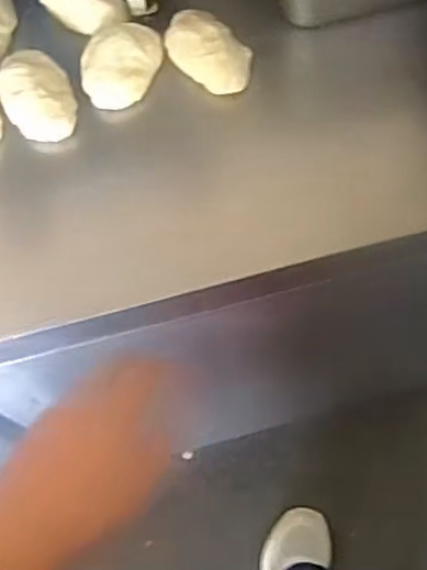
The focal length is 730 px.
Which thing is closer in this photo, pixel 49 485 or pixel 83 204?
pixel 49 485

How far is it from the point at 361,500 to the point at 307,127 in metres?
0.679

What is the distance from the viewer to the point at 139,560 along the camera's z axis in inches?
49.07

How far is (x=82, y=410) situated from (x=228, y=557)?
35.53 inches

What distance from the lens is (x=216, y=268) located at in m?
0.957

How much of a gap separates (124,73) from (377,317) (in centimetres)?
55.1

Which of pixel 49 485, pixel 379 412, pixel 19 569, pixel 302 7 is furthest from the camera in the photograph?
pixel 379 412

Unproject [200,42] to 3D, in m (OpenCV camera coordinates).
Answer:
(-0.012, -0.216, 0.632)

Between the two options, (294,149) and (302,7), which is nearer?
(302,7)

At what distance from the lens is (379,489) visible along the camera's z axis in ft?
4.075

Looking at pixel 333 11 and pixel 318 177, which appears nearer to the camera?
pixel 333 11

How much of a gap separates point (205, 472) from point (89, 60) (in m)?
0.818

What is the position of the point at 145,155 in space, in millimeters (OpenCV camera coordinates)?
(-85, -163, 909)

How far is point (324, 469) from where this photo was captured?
4.149 feet

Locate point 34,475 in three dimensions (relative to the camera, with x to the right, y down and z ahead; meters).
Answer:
(-0.093, 0.098, 0.411)

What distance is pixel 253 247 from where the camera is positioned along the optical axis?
94.4 cm

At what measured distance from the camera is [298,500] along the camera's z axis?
126.8cm

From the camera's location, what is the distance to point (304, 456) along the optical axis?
50.07 inches

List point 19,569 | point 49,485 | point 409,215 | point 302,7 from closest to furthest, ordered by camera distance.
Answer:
point 19,569
point 49,485
point 302,7
point 409,215

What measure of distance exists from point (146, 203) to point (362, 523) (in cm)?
66.6

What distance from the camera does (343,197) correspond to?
0.882 metres

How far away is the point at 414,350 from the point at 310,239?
9.57 inches

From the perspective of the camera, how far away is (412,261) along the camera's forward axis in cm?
95.0
